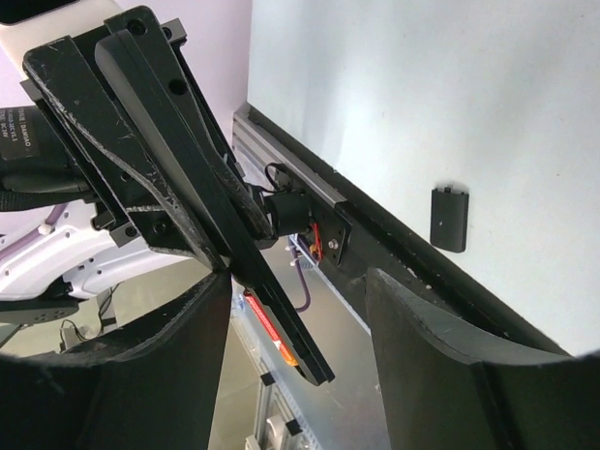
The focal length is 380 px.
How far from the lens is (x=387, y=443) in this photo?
0.507 m

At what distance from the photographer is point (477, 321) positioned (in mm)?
352

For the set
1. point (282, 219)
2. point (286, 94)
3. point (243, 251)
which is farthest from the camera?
point (286, 94)

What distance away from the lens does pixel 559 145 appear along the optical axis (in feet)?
0.861

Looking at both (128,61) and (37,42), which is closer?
(128,61)

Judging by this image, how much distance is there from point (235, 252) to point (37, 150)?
0.185 meters

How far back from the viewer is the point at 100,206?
32.4 centimetres

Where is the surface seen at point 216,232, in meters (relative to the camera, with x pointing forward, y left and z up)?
(0.131, 0.029, -0.003)

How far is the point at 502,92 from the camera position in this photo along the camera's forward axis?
0.291 m

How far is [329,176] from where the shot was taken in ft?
1.734

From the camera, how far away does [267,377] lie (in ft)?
2.840

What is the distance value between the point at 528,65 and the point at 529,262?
0.148 metres

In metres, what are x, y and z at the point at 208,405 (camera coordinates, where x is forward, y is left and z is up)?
(0.110, 0.027, -0.053)

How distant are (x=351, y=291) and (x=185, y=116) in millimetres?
400

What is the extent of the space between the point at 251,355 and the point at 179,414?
0.950 meters

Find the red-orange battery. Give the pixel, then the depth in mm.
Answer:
(270,331), 157 mm

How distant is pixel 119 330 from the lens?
0.280 ft

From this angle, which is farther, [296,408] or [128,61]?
[296,408]
